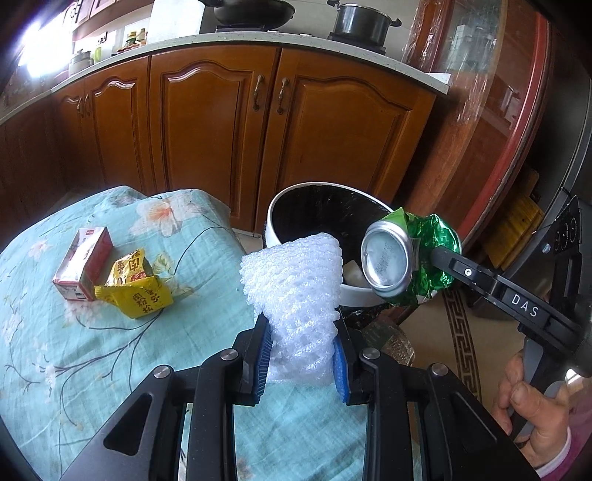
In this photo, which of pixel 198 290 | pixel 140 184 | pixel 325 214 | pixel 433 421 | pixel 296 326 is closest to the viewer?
pixel 433 421

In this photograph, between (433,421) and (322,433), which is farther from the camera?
(322,433)

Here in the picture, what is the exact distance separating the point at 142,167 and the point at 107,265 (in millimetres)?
861

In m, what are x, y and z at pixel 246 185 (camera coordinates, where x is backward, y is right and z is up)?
(-0.827, -0.193, 0.248)

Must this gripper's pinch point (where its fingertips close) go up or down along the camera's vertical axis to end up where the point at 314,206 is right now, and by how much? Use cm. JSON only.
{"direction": "up", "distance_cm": 11.1}

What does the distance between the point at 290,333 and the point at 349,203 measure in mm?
321

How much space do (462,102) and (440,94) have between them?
0.08 m

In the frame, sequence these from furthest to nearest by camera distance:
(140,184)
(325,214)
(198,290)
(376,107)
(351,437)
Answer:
(140,184) → (376,107) → (325,214) → (198,290) → (351,437)

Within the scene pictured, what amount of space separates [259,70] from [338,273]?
0.70 metres

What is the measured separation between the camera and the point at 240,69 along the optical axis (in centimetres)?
52.8

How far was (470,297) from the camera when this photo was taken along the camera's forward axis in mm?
1001

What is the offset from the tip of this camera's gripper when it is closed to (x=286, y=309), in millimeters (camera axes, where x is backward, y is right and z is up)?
(15, -6, 6)

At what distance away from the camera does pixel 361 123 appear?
1.991 feet

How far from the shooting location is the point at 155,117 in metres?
0.65

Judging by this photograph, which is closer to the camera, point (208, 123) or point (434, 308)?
point (208, 123)

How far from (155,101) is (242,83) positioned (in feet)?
1.22

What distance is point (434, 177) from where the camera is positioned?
0.63 m

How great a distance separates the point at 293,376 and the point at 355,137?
70.6 cm

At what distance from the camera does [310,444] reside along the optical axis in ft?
0.46

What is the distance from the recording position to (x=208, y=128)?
68.2 cm

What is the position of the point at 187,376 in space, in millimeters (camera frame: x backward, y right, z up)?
(-68, -40, -45)

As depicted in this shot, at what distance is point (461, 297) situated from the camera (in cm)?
101.8

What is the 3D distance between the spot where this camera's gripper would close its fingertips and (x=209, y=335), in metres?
0.11

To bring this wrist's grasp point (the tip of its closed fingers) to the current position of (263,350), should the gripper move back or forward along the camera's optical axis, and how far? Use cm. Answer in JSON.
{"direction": "back", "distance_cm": 4.3}

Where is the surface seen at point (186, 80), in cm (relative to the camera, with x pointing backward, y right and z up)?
(-55.4, -38.1, 58.3)

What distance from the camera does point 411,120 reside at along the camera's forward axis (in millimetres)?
565

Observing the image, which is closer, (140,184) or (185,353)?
(185,353)
